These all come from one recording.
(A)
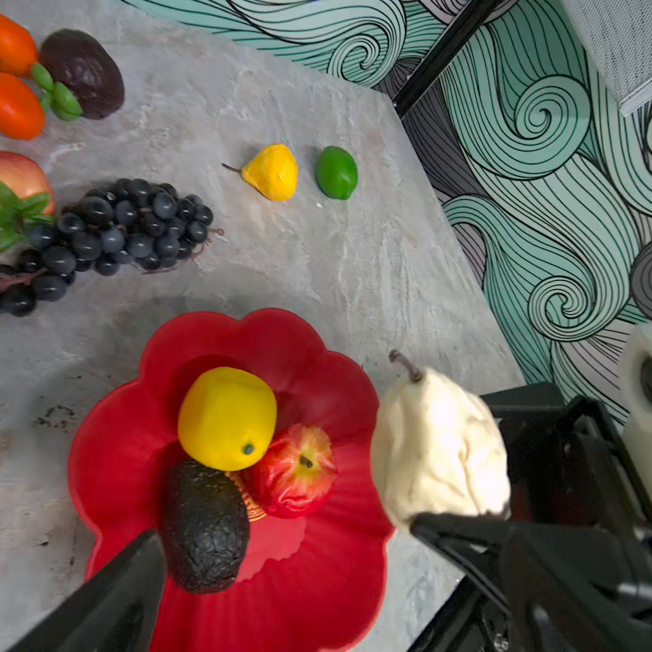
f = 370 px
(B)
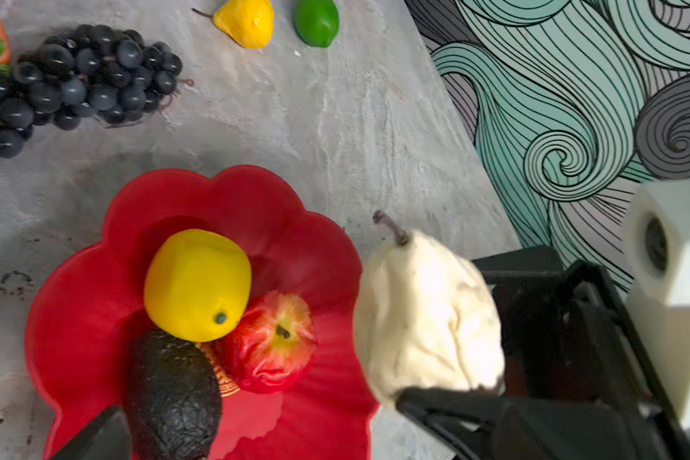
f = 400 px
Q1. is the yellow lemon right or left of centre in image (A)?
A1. Left

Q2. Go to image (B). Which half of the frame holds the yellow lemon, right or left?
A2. Left

